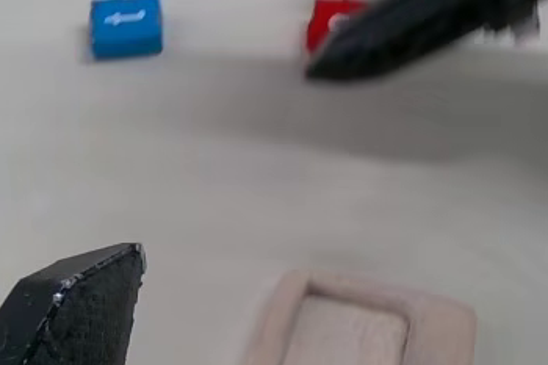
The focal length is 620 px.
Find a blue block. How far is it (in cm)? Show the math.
Pixel: (127, 24)
Edge pixels: (91, 28), (162, 25)
Span in the image = √((162 - 91)² + (28 - 25)²) = 71 px
Actual span ≈ 2.9 cm
Distance = focal length · actual span / span in the image = 620 · 2.9 / 71 = 25.3 cm
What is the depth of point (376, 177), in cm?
21.4
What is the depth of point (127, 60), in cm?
25.7
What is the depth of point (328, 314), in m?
0.18
